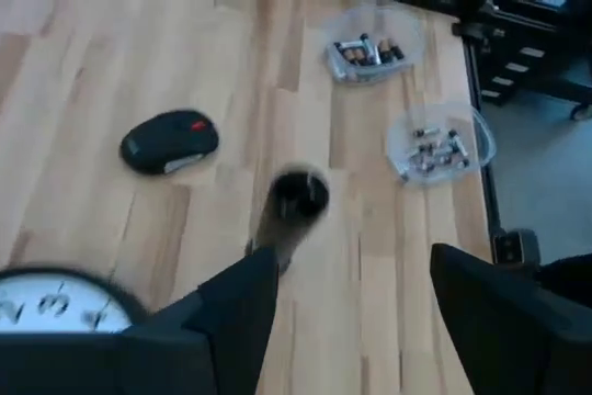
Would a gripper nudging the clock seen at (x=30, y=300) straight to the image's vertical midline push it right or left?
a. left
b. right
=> b
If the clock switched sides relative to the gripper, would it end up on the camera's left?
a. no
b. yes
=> a
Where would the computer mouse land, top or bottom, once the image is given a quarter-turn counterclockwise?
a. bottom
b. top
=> a
